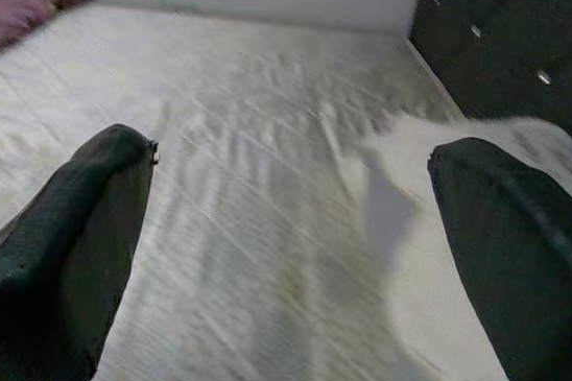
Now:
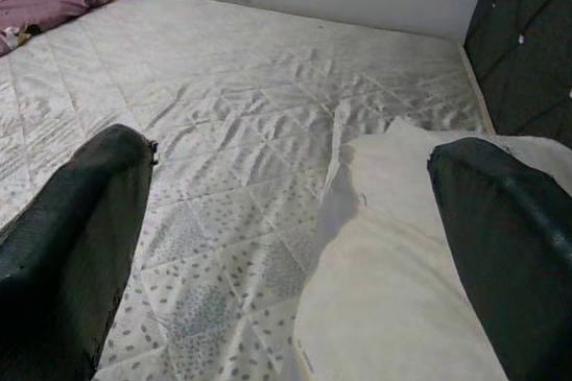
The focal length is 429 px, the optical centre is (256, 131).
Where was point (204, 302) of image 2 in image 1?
[275, 326]
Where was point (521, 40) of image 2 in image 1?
[476, 30]
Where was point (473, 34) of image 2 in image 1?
[419, 28]
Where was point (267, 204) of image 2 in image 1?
[297, 216]
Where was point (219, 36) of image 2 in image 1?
[182, 49]
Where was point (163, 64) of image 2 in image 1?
[135, 84]
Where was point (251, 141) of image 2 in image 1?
[256, 154]
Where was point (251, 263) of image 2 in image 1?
[305, 280]
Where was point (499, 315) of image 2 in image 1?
on the gripper
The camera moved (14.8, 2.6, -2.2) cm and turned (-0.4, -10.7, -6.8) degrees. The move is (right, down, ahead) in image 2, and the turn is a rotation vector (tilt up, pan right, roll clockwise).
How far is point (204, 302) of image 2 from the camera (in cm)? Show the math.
Match in image 1: (275, 326)
Lens distortion: small
Without the rotation = (275, 326) rotated by (0.4, 10.7, 6.8) degrees = (333, 332)
Disparity in x = 333 - 204 = 129 px
Pixels from centre = 333 - 256 = 77 px
Depth = (focal length · move right - pixels from centre · move ahead) / disparity = (429 · 14.8 - 77 · (-2.2)) / 129 = (6349.2 - (-169.4)) / 129 = 6518.6 / 129 = 50.5 cm
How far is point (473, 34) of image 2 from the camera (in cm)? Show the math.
Match in image 1: (419, 28)
Lens distortion: small
Without the rotation = (419, 28) rotated by (0.4, 10.7, 6.8) degrees = (532, 42)
Disparity in x = 532 - 473 = 59 px
Pixels from centre = 532 - 256 = 276 px
Depth = (focal length · move right - pixels from centre · move ahead) / disparity = (429 · 14.8 - 276 · (-2.2)) / 59 = (6349.2 - (-607.2)) / 59 = 6956.4 / 59 = 117.9 cm
